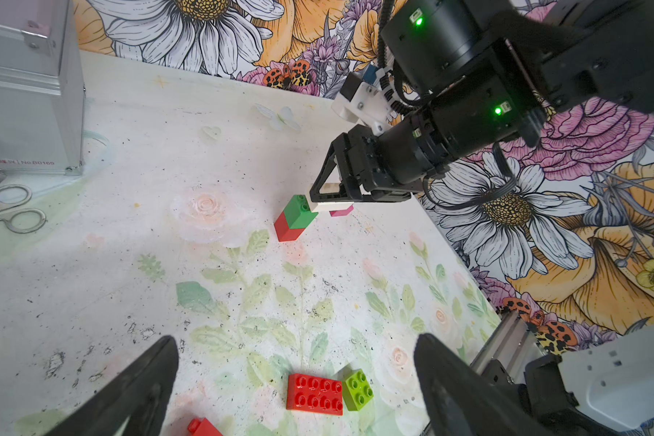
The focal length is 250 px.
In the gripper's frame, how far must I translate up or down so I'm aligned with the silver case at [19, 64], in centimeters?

up by 9.8

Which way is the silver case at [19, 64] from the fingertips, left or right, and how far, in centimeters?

left by 23.3

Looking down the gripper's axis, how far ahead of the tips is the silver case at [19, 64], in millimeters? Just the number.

171

